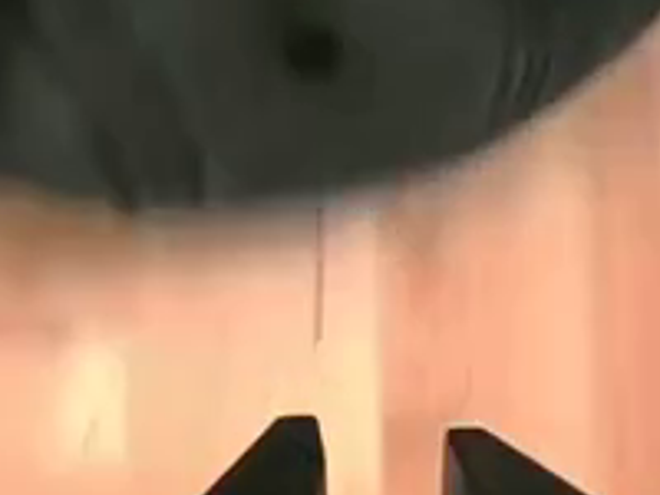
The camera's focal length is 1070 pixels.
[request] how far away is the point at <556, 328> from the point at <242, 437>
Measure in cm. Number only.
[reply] 7.1
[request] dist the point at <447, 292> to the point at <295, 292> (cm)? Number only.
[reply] 3.2
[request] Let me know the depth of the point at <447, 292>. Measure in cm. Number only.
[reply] 21.7
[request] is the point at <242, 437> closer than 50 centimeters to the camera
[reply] Yep.
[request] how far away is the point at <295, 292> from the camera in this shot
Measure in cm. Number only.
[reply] 20.5
